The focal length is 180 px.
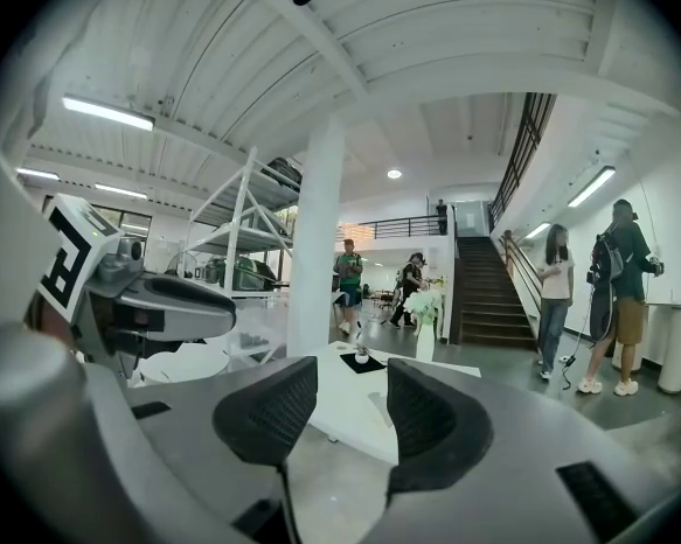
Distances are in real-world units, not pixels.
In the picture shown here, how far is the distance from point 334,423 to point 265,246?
159.8 cm

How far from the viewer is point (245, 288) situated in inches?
44.89

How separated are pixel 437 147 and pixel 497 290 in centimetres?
432.6

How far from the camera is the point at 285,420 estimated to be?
7.3 cm

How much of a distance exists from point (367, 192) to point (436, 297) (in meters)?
7.070

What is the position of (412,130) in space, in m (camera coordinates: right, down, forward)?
(1.832, -3.742, 3.693)

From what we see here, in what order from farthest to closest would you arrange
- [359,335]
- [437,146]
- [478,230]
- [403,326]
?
[478,230] → [437,146] → [403,326] → [359,335]

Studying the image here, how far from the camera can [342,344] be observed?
39.59 inches

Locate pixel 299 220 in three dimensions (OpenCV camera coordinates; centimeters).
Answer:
(-31.5, -39.8, 132.2)

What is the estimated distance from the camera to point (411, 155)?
473.0cm

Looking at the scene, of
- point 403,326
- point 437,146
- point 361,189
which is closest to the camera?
point 403,326

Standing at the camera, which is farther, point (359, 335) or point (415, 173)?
point (415, 173)

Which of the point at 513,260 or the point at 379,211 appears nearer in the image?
the point at 513,260

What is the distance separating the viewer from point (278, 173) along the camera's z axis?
1.239 meters

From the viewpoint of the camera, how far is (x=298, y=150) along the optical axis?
70.12 inches

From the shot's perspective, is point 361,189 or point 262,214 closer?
point 262,214

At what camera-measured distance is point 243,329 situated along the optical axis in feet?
3.863

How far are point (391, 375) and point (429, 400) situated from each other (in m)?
0.034

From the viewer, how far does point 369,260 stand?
6853 millimetres

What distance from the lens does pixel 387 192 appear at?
6.500 metres

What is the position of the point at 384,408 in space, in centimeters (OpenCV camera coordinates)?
(12.7, 40.8, 44.1)

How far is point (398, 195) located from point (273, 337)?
6.786 m

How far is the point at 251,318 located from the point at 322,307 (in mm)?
541
